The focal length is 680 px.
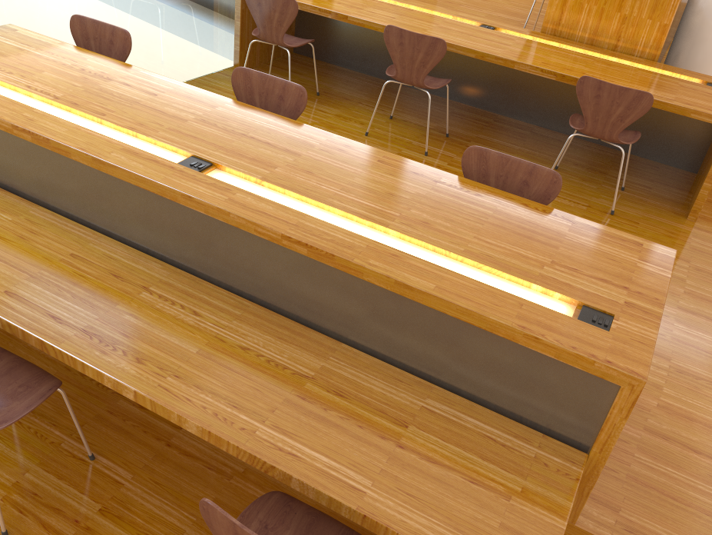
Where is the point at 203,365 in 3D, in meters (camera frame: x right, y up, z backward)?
(-0.45, -0.29, -2.02)

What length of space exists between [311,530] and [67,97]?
6.30 feet

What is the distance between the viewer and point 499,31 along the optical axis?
4.36m

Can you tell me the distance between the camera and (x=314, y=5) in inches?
170

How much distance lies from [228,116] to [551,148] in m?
2.48

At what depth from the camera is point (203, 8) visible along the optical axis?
14.6ft

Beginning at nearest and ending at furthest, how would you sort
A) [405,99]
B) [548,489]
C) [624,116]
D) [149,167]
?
[548,489] → [149,167] → [624,116] → [405,99]

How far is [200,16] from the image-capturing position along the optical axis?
4454mm

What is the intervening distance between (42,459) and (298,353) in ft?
3.42

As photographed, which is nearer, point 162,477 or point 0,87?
point 162,477

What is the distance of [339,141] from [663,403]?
1590 millimetres

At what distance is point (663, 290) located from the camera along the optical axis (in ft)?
6.87

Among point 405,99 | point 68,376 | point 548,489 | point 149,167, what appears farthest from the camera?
point 405,99

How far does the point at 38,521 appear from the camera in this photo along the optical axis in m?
2.20

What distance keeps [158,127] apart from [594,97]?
88.2 inches

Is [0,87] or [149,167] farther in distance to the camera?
[0,87]

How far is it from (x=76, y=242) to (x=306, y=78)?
2877mm

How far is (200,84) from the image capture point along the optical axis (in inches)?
181

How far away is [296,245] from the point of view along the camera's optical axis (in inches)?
82.2

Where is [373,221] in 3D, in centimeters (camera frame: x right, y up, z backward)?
(6, 15, -221)

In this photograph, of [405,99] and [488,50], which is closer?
[488,50]

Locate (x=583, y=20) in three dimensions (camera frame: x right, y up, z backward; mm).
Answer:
(1457, 1583, -4344)

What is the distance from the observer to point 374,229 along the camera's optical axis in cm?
221
